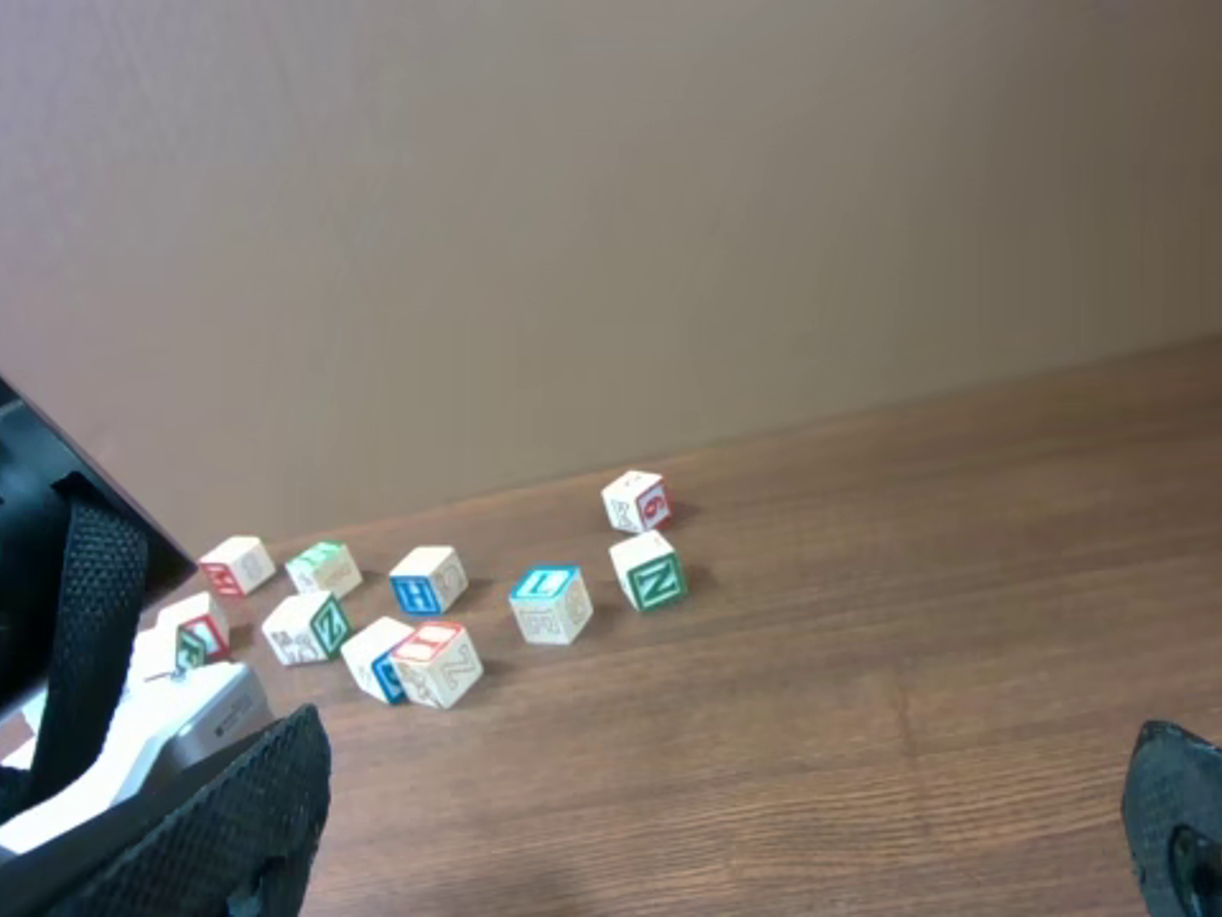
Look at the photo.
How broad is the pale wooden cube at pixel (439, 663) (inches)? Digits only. 1.5
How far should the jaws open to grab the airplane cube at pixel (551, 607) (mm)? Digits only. 42
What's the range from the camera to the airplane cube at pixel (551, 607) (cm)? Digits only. 43.5
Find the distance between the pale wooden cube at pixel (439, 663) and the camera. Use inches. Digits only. 16.2
